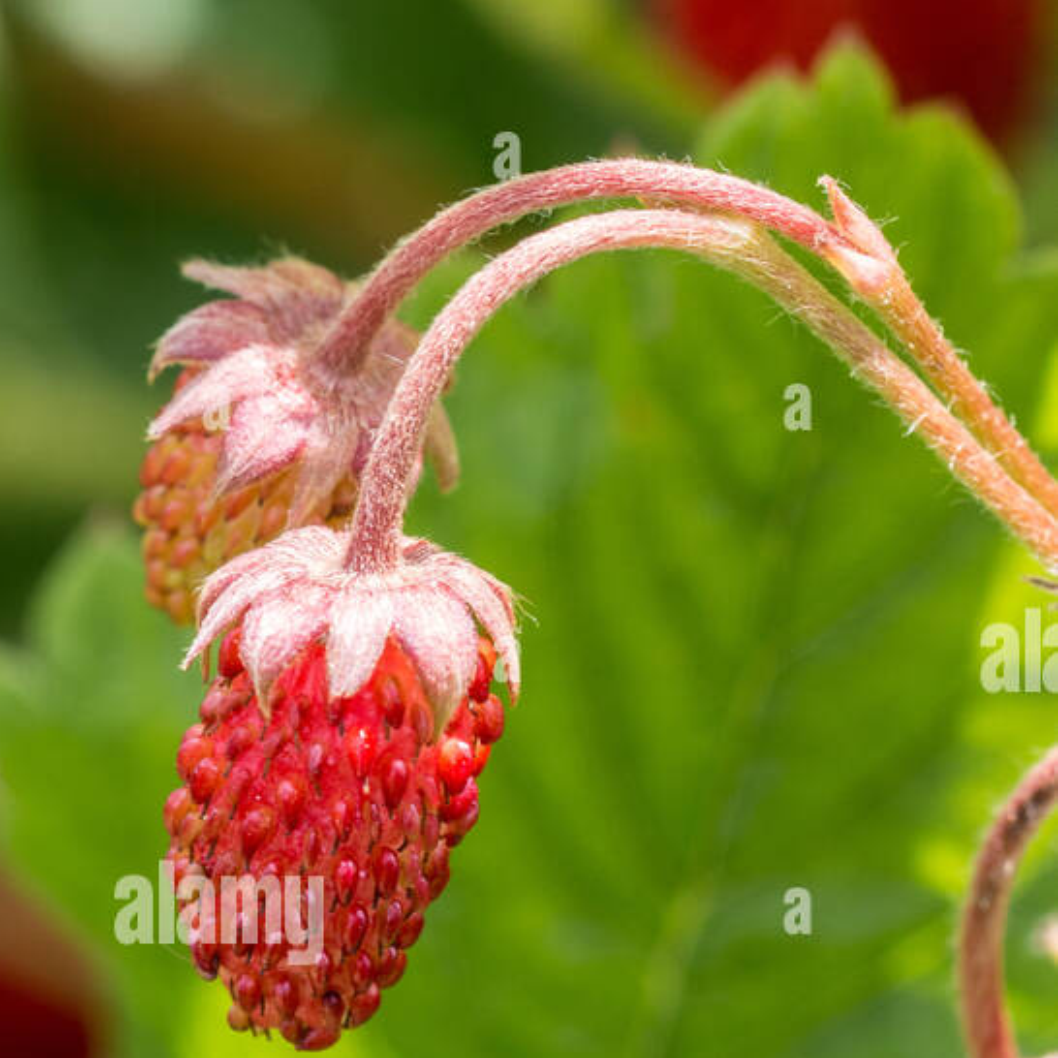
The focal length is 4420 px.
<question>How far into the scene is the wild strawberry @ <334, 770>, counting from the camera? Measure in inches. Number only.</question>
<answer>6.0</answer>
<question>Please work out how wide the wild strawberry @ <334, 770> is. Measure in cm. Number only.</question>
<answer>1.0</answer>
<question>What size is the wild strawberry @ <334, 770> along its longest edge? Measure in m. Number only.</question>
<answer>0.017</answer>
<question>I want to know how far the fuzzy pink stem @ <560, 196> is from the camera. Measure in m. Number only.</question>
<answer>0.149</answer>
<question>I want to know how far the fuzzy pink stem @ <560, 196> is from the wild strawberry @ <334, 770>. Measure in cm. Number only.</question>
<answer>2.1</answer>
